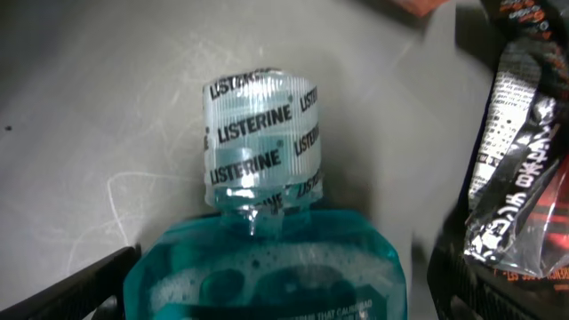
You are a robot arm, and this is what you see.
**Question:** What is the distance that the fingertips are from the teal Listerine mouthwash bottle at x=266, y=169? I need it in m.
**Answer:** 0.038 m

